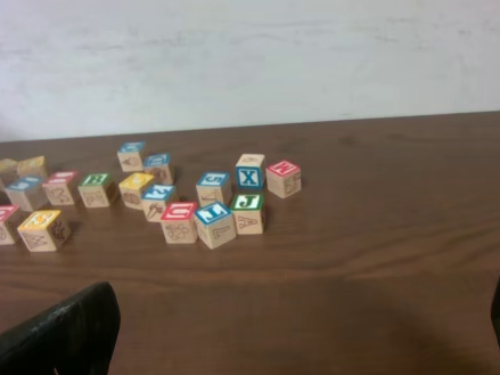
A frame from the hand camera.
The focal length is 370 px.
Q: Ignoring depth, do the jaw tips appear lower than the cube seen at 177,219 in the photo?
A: Yes.
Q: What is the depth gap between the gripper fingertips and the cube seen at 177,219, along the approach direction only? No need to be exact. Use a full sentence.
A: Along the gripper's pointing direction, the cube seen at 177,219 lies ahead of the fingertips by 24 centimetres.
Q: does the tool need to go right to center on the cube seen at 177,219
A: no
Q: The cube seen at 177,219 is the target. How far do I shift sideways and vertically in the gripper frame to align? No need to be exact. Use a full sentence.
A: In gripper coordinates, pointing the fingers straight at the cube seen at 177,219 calls for a shift of 12 centimetres left and 11 centimetres down.
